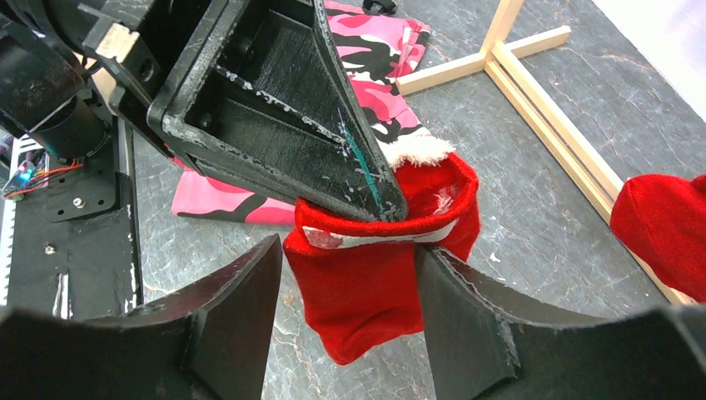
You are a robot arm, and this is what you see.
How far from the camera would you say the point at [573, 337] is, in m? 0.044 m
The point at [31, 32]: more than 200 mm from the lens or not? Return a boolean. true
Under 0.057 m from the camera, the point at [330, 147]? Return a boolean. false
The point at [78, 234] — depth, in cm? 37.2 cm
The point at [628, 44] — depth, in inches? 20.6 in
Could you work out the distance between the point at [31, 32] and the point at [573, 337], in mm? 420 mm
